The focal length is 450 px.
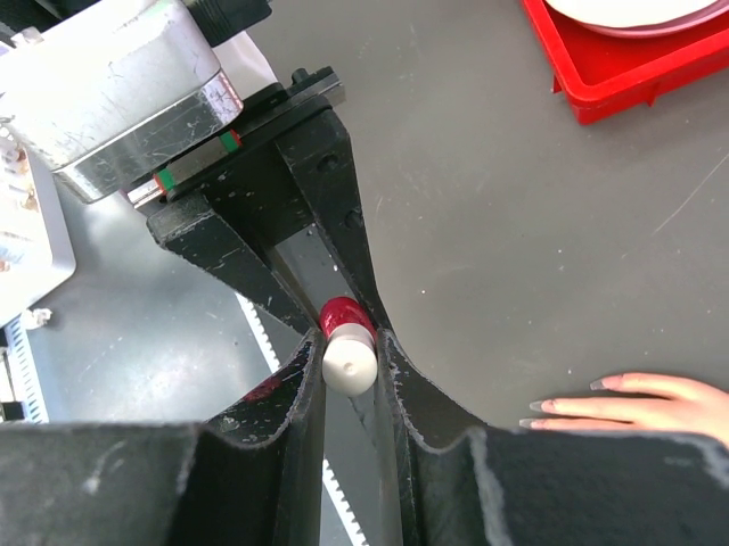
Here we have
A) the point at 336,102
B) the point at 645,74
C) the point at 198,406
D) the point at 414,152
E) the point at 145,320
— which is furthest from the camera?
the point at 145,320

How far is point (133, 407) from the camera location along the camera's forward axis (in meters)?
0.559

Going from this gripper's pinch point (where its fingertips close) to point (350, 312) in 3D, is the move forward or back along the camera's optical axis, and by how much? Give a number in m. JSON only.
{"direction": "forward", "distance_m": 0.034}

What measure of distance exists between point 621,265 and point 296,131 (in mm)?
363

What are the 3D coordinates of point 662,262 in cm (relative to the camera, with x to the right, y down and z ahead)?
(26.2, -1.3, 38.9)

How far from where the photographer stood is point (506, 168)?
17.84 inches

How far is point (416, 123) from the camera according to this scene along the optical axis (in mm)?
499

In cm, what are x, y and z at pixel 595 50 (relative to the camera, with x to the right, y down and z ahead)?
(22.9, -22.5, 43.9)

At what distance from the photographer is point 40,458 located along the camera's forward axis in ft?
0.104

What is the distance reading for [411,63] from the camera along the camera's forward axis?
51.6 centimetres

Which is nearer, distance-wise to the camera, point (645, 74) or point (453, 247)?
point (645, 74)

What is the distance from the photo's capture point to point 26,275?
636mm

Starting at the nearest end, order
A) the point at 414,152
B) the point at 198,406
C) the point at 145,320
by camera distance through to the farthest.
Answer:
the point at 414,152 → the point at 198,406 → the point at 145,320

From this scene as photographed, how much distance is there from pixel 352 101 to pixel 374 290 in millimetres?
403

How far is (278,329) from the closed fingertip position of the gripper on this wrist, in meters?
0.373

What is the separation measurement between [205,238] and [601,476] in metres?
0.137

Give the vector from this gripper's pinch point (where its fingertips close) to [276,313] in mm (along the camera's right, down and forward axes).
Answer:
(-33, -5, 37)

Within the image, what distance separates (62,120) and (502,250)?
40.4 cm

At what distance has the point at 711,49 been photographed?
335 mm

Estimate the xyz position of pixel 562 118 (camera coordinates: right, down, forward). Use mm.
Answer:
(198, -158, 443)

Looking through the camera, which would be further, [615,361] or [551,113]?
[551,113]

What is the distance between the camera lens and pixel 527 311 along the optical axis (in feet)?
1.379

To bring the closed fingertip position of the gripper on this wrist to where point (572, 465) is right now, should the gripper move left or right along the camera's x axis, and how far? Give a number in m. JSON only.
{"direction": "right", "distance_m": 0.019}

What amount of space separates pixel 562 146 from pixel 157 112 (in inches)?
16.97

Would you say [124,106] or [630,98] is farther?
[630,98]

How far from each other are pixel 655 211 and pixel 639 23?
165 millimetres

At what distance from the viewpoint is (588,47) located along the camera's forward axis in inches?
17.37
